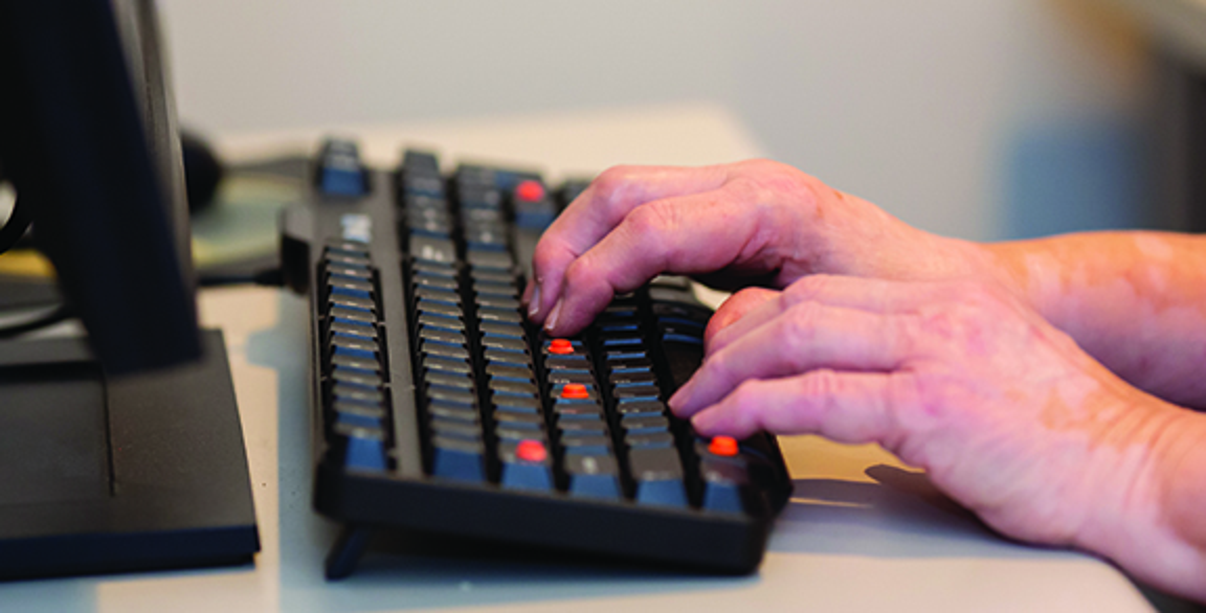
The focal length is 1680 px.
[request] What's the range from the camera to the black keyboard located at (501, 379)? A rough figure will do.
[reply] 65cm
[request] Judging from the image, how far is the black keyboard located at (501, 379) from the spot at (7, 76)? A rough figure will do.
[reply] 23cm
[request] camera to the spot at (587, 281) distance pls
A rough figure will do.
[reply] 71cm
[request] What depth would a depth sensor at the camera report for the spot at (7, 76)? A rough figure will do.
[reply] 48cm
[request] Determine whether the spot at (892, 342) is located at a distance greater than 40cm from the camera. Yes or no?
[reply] Yes
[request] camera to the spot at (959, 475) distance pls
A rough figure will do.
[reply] 63cm
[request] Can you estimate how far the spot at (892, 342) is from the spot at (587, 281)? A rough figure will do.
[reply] 14cm
